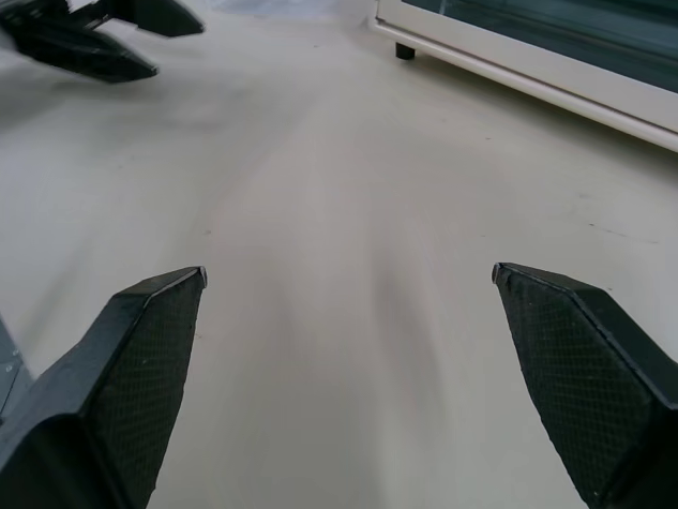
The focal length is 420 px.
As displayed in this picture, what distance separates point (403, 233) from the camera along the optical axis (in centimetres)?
20.9

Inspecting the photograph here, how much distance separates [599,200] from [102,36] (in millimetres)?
307

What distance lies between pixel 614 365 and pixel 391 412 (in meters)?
0.094

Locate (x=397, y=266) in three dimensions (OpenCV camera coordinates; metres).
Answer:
(0.027, 0.005, 0.194)

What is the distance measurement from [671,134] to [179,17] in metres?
0.304

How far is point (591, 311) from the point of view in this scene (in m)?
0.070

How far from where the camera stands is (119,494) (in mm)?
61

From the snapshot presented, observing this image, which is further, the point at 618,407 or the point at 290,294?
the point at 290,294

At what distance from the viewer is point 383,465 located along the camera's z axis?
134mm

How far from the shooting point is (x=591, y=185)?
24.3 cm

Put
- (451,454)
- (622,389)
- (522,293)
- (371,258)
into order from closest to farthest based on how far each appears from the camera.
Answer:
(622,389), (522,293), (451,454), (371,258)

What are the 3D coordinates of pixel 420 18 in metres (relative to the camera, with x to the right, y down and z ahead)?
(0.060, -0.173, 0.308)

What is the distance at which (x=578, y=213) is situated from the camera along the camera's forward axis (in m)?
0.225

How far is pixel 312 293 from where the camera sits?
18.2cm

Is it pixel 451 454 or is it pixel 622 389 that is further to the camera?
pixel 451 454

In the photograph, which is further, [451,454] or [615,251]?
[615,251]

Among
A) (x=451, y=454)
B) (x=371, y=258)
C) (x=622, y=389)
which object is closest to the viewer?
(x=622, y=389)

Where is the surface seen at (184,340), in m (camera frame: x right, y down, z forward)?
(-0.032, 0.018, 0.087)

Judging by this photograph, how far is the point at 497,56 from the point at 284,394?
0.853 feet

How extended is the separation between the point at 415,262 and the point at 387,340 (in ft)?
0.149

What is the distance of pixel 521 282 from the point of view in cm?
9.2

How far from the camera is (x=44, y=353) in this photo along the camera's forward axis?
0.511ft
